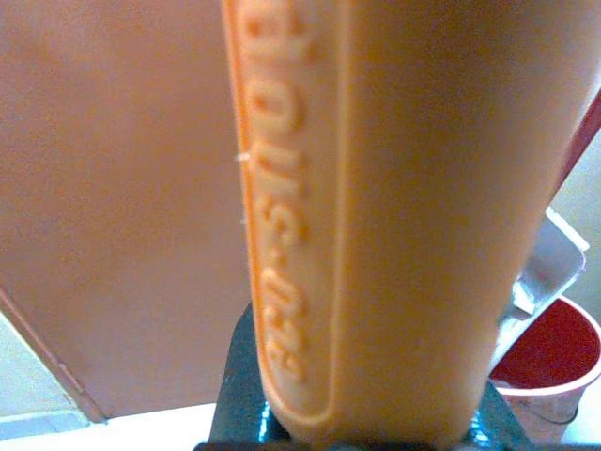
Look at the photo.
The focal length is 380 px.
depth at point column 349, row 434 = 2.7 in.
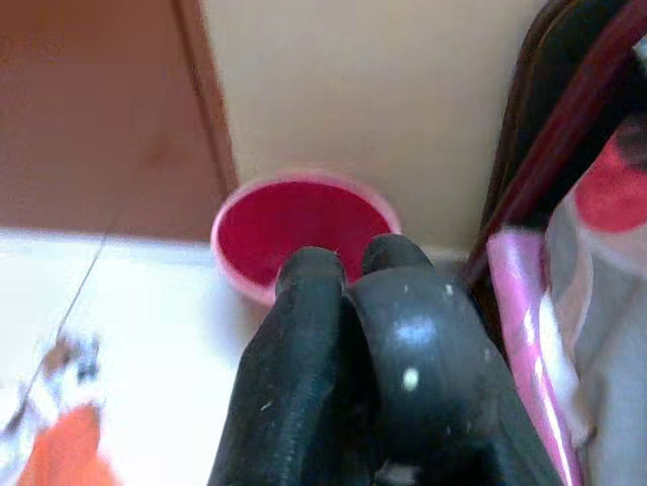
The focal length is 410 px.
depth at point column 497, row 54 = 19.4 in.
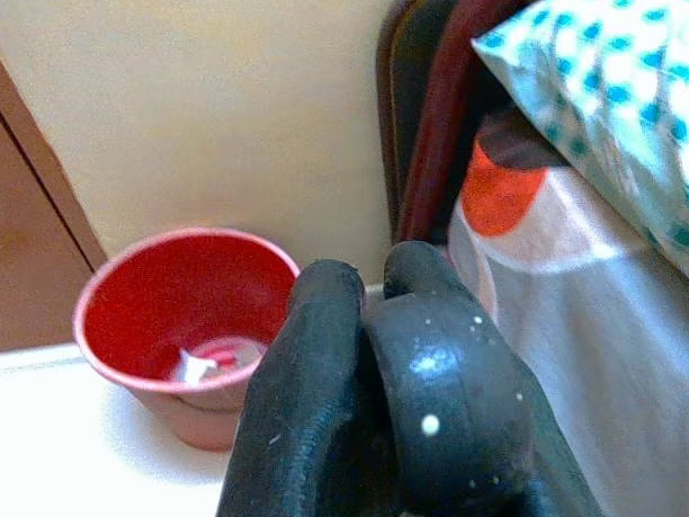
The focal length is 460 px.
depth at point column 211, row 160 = 22.5 in.
